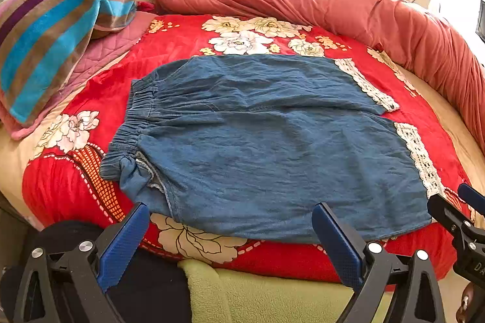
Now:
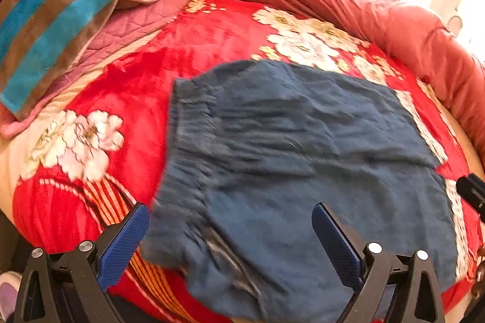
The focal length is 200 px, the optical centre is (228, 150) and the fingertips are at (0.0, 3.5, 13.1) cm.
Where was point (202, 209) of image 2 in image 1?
[136, 143]
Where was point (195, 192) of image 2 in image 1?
[134, 136]
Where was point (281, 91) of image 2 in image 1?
[205, 74]
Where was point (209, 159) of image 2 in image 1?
[147, 120]
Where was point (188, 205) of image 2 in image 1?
[128, 142]
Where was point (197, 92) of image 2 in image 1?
[146, 86]
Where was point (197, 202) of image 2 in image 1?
[133, 140]
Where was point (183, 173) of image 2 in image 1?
[129, 128]
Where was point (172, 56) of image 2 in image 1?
[133, 68]
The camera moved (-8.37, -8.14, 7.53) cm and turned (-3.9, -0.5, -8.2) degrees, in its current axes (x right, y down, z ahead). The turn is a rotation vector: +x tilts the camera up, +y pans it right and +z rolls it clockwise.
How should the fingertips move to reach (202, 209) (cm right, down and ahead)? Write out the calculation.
Match in image 1: (136, 143)
Lens distortion: small
With the camera's turn undone = (136, 143) rotated by (3.9, 0.5, 8.2) degrees = (140, 116)
Shift in y = 116 - 209 = -93 px
Pixels from centre = 116 - 150 = -34 px
Depth = (focal length * move down - pixels from centre * move ahead) / shift = (200 * (-8.14) - (-34) * 7.53) / (-93) = (-1628 - (-256.02)) / (-93) = -1371.98 / (-93) = 14.8 cm
Right of the camera ~ -1.9 cm
Down from the camera ~ 4.5 cm
Offset = (right, down, depth) - fingertips = (-1.9, 4.5, 14.8) - (0.0, 3.5, 13.1) = (-1.9, 1.0, 1.7) cm
Would closing now pinch that exact spot? maybe
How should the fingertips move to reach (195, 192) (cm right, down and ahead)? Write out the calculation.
Match in image 1: (134, 136)
Lens distortion: small
With the camera's turn undone = (134, 136) rotated by (3.9, 0.5, 8.2) degrees = (139, 109)
Shift in y = 109 - 192 = -83 px
Pixels from centre = 109 - 150 = -41 px
Depth = (focal length * move down - pixels from centre * move ahead) / shift = (200 * (-8.14) - (-41) * 7.53) / (-83) = (-1628 - (-308.73)) / (-83) = -1319.27 / (-83) = 15.9 cm
Right of the camera = (x - centre x) * depth / focal length = (195 - 228) * 15.9 / 200 = -2.6 cm
Down from the camera = (y - centre y) * depth / focal length = (192 - 150) * 15.9 / 200 = 3.3 cm
Offset = (right, down, depth) - fingertips = (-2.6, 3.3, 15.9) - (0.0, 3.5, 13.1) = (-2.6, -0.2, 2.8) cm
Would closing now pinch that exact spot? no
